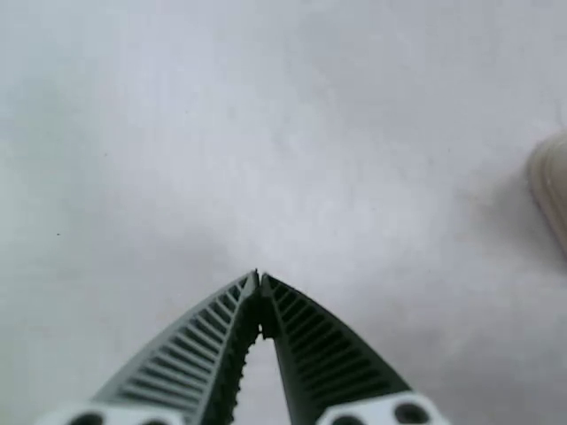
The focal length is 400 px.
- How far off is pixel (241, 94) from whoever took this picture?
- 15.4cm.
- Estimate how far from the lens pixel (106, 197) is.
- 15.5cm.
- what depth is pixel (458, 19) at
- 15.1cm.
- What's the range from the camera to pixel (261, 43)?
- 15.5cm.
- So is pixel (47, 171) further from the camera than 6cm, would you say?
- Yes.
- Tell me how far into the scene pixel (361, 127) sits, measured from the camera.
- 15.0cm.
- Using depth, how far is pixel (47, 171) from pixel (90, 333)?
- 6.5cm.
